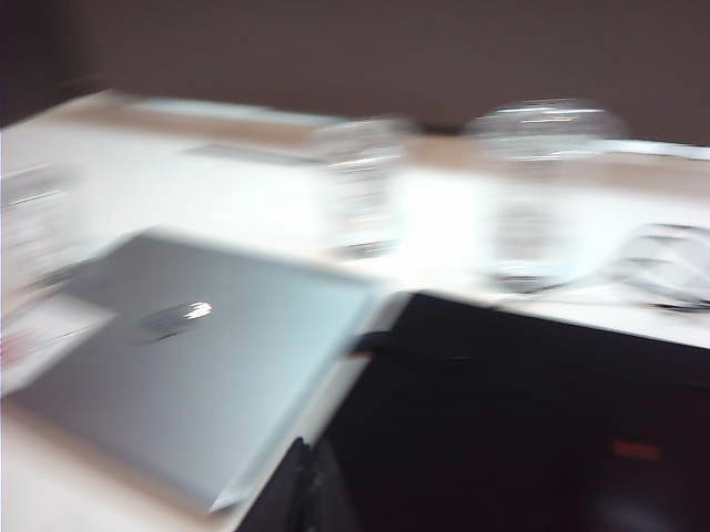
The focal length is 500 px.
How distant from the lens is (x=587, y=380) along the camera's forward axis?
14.48 inches

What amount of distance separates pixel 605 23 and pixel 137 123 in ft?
2.653

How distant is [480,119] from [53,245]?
1.816 feet

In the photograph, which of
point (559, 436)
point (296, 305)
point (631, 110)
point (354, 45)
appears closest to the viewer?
point (559, 436)

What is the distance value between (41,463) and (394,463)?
0.836 feet

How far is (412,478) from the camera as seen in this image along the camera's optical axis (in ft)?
1.049

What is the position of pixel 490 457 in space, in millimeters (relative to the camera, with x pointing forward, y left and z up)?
(326, -83, -124)

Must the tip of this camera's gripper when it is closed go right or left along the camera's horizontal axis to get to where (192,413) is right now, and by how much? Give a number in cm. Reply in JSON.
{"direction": "left", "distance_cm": 11.3}

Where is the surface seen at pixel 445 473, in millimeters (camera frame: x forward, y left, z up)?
(320, -53, -132)

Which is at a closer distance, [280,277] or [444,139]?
[280,277]

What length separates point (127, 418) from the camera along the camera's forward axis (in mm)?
368

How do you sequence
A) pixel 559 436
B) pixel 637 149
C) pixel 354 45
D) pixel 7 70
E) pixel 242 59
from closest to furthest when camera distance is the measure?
pixel 559 436, pixel 637 149, pixel 354 45, pixel 242 59, pixel 7 70

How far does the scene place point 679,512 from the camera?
0.931ft

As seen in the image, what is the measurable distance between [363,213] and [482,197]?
19.0 cm

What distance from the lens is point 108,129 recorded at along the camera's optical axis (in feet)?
3.139

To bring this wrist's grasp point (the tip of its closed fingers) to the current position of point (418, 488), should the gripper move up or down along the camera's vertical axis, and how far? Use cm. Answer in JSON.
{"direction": "down", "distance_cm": 10.2}

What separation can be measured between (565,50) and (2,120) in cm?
162.9

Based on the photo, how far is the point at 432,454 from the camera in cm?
33.2

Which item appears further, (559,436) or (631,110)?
(631,110)

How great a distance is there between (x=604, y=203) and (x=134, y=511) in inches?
21.00

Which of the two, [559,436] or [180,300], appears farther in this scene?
[180,300]

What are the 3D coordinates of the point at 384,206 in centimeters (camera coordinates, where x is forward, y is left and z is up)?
(49.6, -2.3, 5.7)

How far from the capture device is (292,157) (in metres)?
0.761

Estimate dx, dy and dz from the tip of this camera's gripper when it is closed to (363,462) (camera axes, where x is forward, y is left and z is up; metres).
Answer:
(0.235, -0.010, -0.093)

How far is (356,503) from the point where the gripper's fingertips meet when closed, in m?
0.240

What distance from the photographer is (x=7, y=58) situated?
1.485 m

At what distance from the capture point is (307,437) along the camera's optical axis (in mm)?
355
